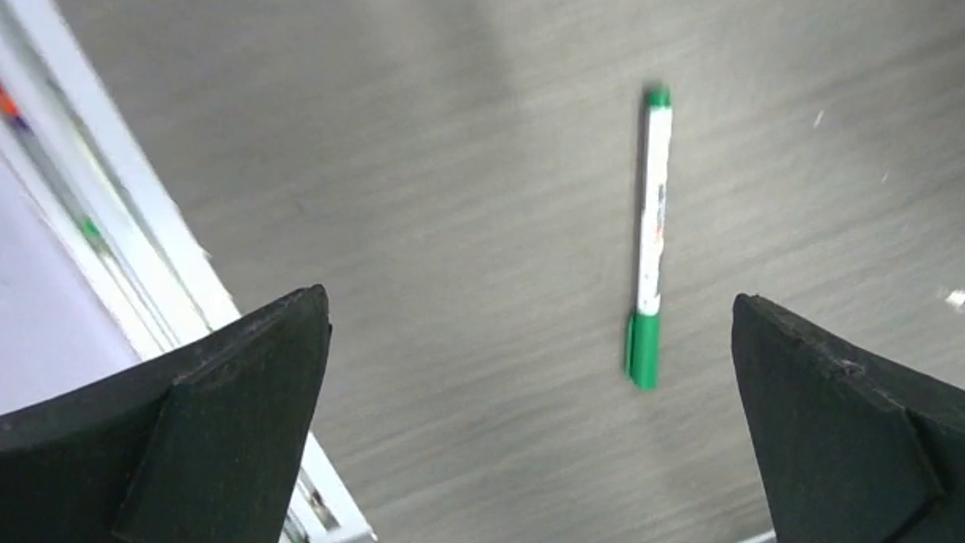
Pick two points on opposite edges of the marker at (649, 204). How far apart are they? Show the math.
Physical size ≈ 14.2 cm
Edge pixels: (640, 388), (656, 86)
Size in pixels = √((656 − 640)² + (388 − 86)²) = 302 px
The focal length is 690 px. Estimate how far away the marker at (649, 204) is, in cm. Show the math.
Depth = focal length × physical size ÷ size in pixels = 690 × 14.2 ÷ 302 = 32.4 cm
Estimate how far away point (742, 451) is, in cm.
36.0
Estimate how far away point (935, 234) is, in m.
0.324
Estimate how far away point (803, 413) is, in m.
0.109
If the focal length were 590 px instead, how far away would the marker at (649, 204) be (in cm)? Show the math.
Depth = focal length × physical size ÷ size in pixels = 590 × 14.2 ÷ 302 = 27.7 cm
